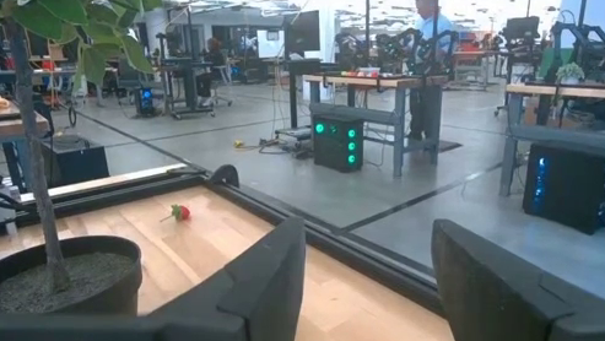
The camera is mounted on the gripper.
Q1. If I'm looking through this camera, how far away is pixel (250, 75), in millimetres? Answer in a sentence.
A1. Pixel (250, 75) has a depth from the camera of 5002 millimetres.

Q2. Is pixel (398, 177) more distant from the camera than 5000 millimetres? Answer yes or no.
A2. no

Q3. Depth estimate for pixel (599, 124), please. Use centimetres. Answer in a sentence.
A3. Pixel (599, 124) has a depth from the camera of 257.5 centimetres.

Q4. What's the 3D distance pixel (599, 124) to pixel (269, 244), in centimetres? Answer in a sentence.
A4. Pixel (599, 124) and pixel (269, 244) are 324.7 centimetres apart.

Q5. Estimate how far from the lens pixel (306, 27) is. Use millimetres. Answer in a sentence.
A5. The range from the camera to pixel (306, 27) is 3492 millimetres.

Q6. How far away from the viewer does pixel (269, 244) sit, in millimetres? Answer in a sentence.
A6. Measured from the camera, pixel (269, 244) is 86 millimetres away.

